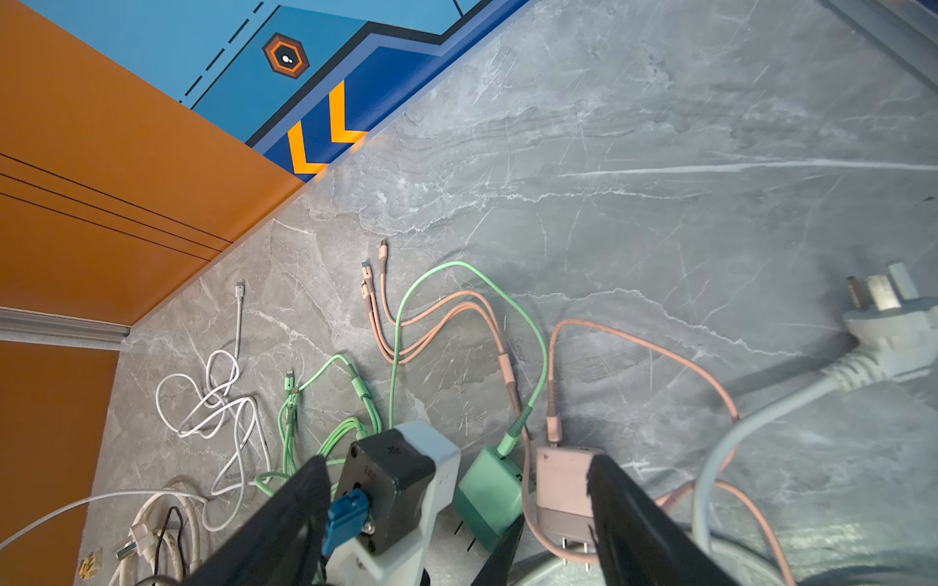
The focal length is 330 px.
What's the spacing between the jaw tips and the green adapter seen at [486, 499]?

15.5 cm, roughly.

